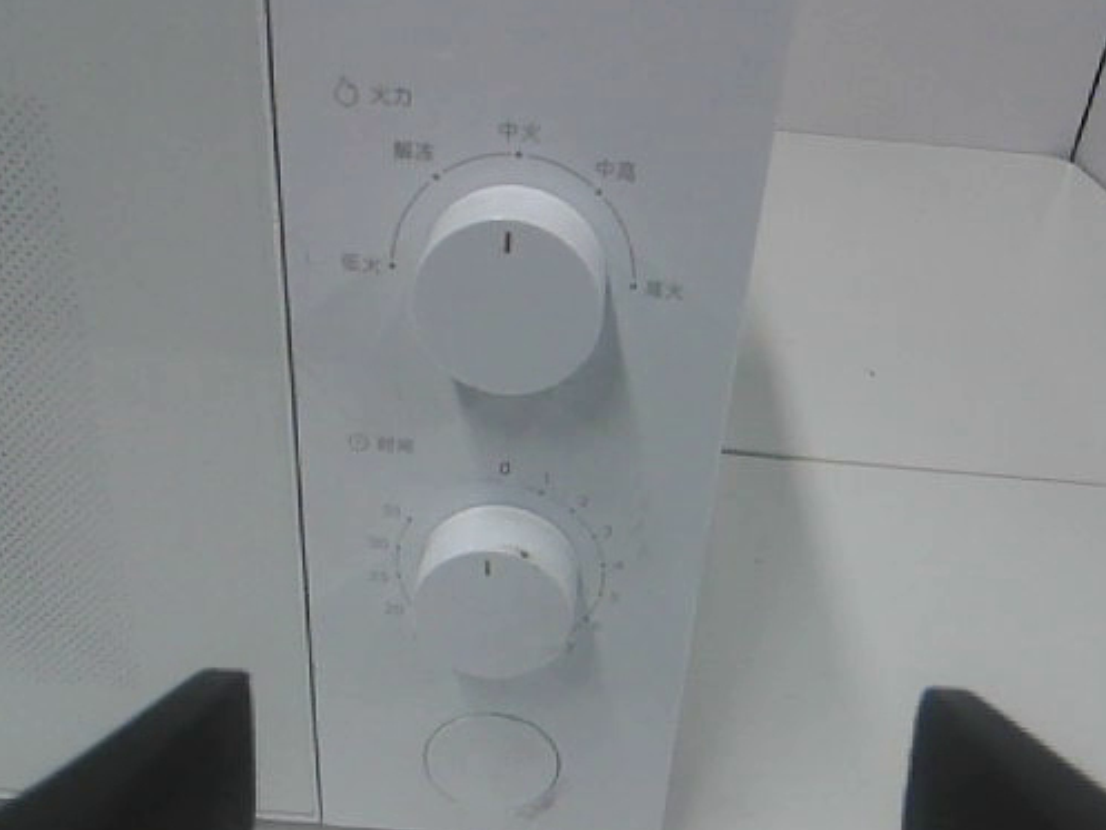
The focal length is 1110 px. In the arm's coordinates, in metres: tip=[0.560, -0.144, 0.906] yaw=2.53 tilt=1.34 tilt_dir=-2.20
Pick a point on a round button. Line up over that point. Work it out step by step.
Round button: at (495, 762)
Going straight down, the gripper lands: below the image
Gap right in the image ≈ -0.012 m
Gap up in the image ≈ 0.115 m
Image right, in the arm's axes = (cos(yaw), sin(yaw)) = (cos(2.53), sin(2.53)) = (-0.819, 0.574)
Image up, in the arm's axes = (-sin(yaw), cos(yaw)) = (-0.574, -0.819)
Move = gap right × image right + gap up × image up = -0.012 × (-0.819, 0.574) + 0.115 × (-0.574, -0.819) = (-0.056, -0.101) m
Target = tip + move = (0.560, -0.144) + (-0.056, -0.101) = (0.504, -0.245) m
Distance to move = √((-0.056)² + (-0.101)²) = 0.115 m
Lined up already (within 0.02 m)? 0.115 ≥ 0.02, so no
